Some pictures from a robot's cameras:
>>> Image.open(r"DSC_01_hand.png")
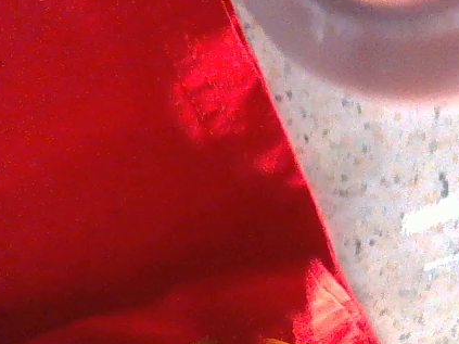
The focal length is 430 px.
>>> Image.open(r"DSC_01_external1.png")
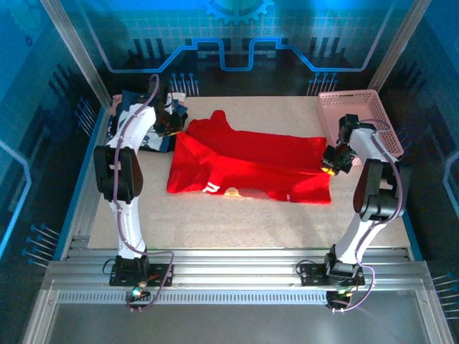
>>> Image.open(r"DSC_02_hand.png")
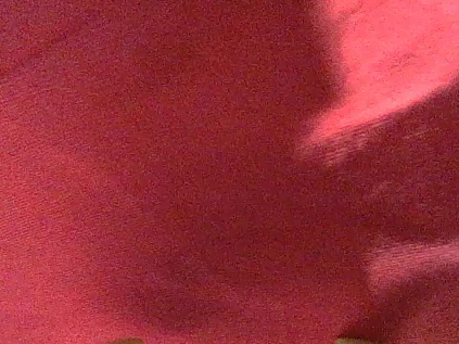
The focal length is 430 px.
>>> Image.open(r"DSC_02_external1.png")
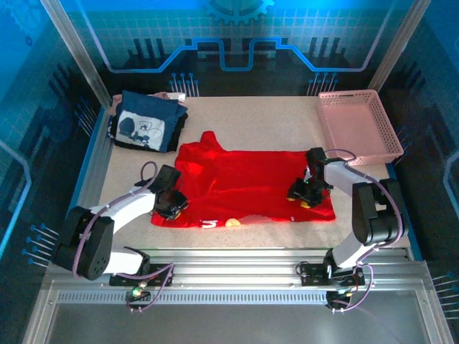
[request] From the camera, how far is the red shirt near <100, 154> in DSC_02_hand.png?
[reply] 84 mm
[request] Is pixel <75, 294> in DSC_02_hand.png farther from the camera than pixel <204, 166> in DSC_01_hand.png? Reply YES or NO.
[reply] NO
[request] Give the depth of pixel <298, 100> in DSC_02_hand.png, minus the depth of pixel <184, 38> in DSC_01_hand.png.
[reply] -57 mm
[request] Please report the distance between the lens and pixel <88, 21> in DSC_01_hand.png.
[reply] 126 mm
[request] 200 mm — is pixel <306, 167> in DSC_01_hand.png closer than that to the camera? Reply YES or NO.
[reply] YES
